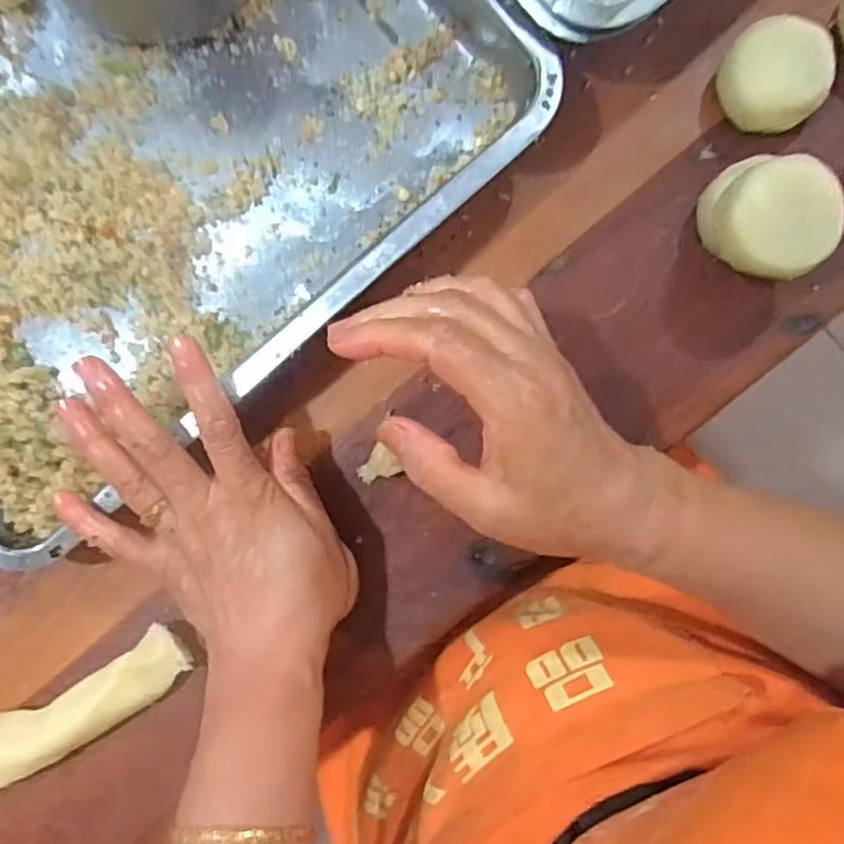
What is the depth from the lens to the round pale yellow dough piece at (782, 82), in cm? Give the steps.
Edge pixels: (715, 76), (836, 76)
Real span parallel to the image plane ≈ 6.1 cm
Span in pixels = 836 - 715 = 121 px
Focal length ≈ 710 px
Depth = focal length × real span / span in pixels = 710 × 6.1 / 121 = 35.8 cm
